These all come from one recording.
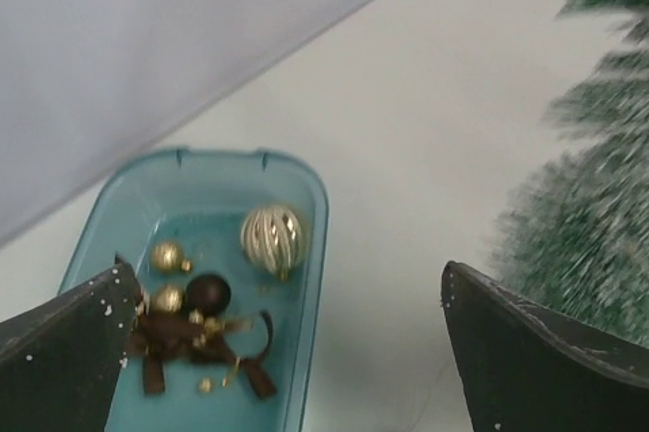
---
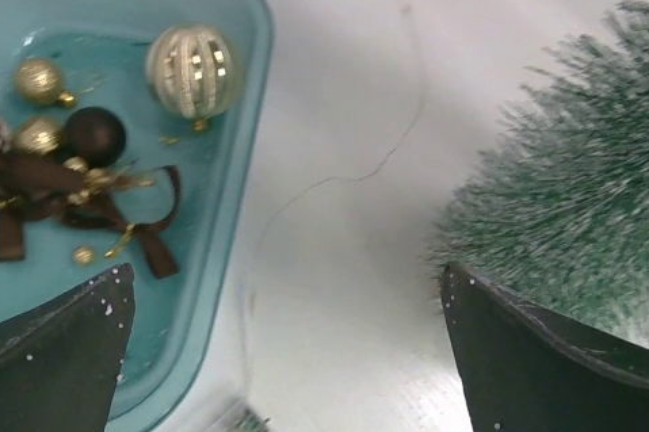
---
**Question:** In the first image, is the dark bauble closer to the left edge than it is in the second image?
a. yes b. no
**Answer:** b. no

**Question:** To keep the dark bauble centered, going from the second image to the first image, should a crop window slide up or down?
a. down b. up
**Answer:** a. down

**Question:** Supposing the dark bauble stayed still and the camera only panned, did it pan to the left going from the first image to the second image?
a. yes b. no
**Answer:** b. no

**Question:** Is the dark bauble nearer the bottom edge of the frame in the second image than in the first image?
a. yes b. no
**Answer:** b. no

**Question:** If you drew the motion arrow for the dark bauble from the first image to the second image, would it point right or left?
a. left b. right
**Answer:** a. left

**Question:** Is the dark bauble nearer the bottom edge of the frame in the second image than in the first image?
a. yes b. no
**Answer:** b. no

